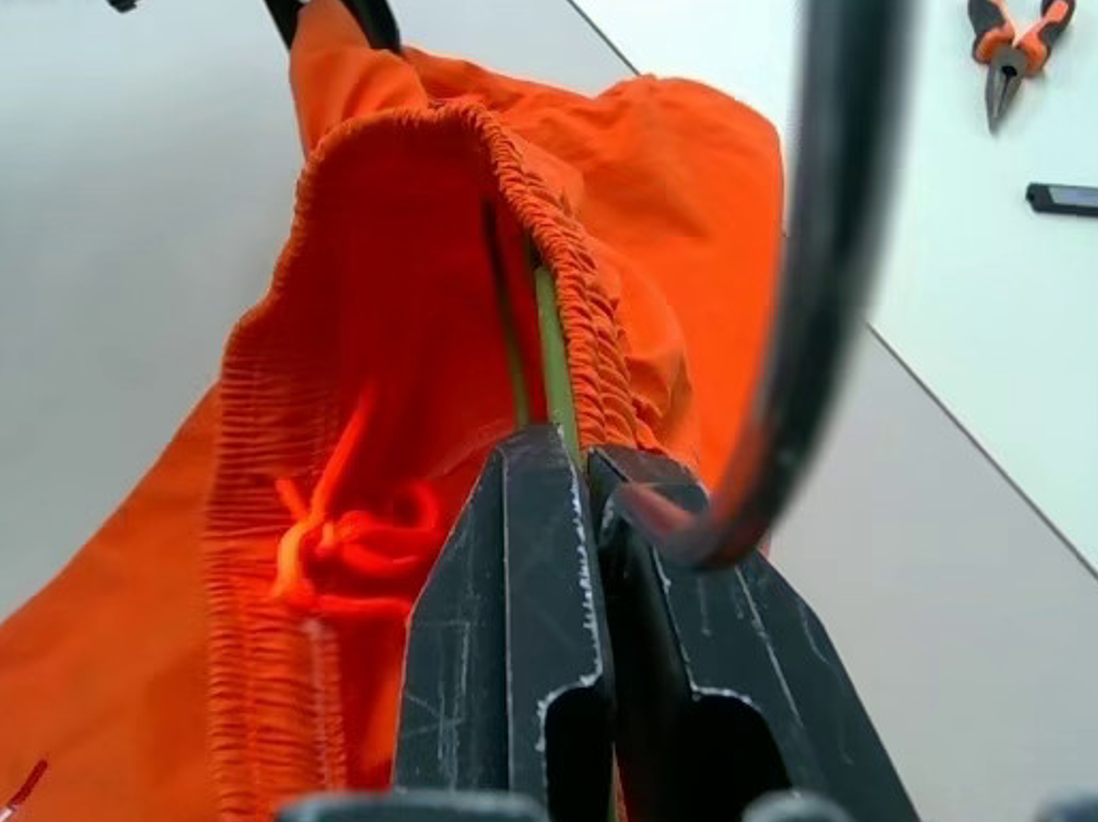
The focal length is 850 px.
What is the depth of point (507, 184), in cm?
12.3
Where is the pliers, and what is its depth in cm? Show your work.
Position in the image: (1011, 56)
Opposite edges: (973, 23), (1043, 63)
Size in the image = √((1043 - 973)² + (63 - 23)²) = 81 px
Physical size ≈ 4.4 cm
Depth = focal length · physical size / size in the image = 850 · 4.4 / 81 = 46.2 cm
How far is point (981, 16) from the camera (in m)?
0.463
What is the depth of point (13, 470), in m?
0.283
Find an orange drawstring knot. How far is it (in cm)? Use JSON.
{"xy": [366, 545], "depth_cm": 15.3}
